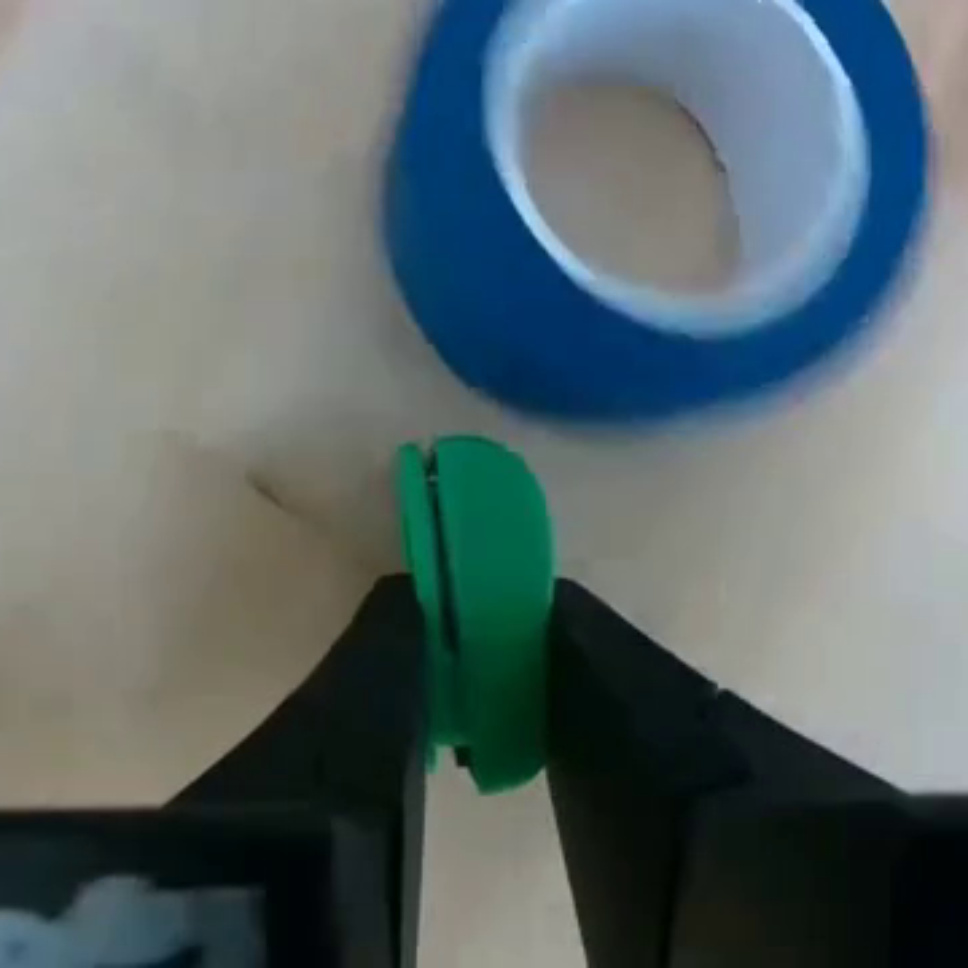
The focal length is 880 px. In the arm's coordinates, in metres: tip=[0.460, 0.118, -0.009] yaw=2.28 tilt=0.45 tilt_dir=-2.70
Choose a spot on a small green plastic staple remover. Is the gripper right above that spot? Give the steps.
Small green plastic staple remover: at (474, 606)
Where the gripper would land: (496, 631)
Error right in the image ≈ -0.007 m
Error up in the image ≈ 0.004 m
Image right, in the arm's axes = (cos(yaw), sin(yaw)) = (cos(2.28), sin(2.28)) = (-0.651, 0.759)
Image up, in the arm's axes = (-sin(yaw), cos(yaw)) = (-0.759, -0.651)
Move = error right · image right + error up · image up = -0.007 · (-0.651, 0.759) + 0.004 · (-0.759, -0.651) = (0.002, -0.008) m
New position = tip + move = (0.460, 0.118) + (0.002, -0.008) = (0.462, 0.110) m
Length of the move = √(0.002² + (-0.008)²) = 0.008 m
Lined up (within 0.02 m)? 0.008 < 0.02, so yes
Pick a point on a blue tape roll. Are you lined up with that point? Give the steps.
Blue tape roll: at (660, 200)
Where the gripper would land: (496, 631)
Error right in the image ≈ 0.019 m
Error up in the image ≈ 0.053 m
Image right, in the arm's axes = (cos(yaw), sin(yaw)) = (cos(2.28), sin(2.28)) = (-0.651, 0.759)
Image up, in the arm's axes = (-sin(yaw), cos(yaw)) = (-0.759, -0.651)
Move = error right · image right + error up · image up = 0.019 · (-0.651, 0.759) + 0.053 · (-0.759, -0.651) = (-0.053, -0.020) m
New position = tip + move = (0.460, 0.118) + (-0.053, -0.020) = (0.407, 0.098) m
Length of the move = √((-0.053)² + (-0.020)²) = 0.057 m
Lined up (within 0.02 m)? 0.057 ≥ 0.02, so no
